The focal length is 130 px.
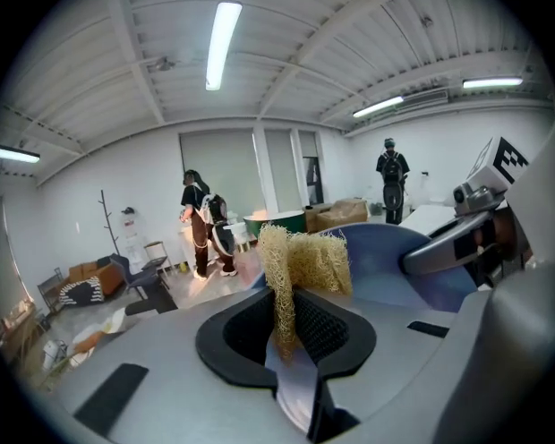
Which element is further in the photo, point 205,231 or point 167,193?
point 167,193

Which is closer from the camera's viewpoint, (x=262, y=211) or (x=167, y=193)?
(x=167, y=193)

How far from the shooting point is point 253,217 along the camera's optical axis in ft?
8.334

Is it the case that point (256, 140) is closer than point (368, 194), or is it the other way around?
point (256, 140)

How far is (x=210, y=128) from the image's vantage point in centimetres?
226.5

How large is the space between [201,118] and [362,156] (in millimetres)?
4462

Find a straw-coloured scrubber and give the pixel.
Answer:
[304, 260]

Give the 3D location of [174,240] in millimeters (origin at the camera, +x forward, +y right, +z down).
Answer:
(2187, -1934, 347)

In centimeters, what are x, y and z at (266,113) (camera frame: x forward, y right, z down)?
(242.8, -24.9, -232.3)

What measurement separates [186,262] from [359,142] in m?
5.673

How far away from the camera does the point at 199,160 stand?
233.7 cm

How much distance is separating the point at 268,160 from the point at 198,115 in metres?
1.710

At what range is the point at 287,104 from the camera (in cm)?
236.8

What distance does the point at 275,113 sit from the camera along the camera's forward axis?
98.49 inches

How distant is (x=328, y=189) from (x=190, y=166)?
3423 millimetres

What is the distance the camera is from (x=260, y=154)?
2795mm

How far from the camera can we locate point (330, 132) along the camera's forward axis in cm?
347.3

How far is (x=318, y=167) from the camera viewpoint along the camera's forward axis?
3662 mm
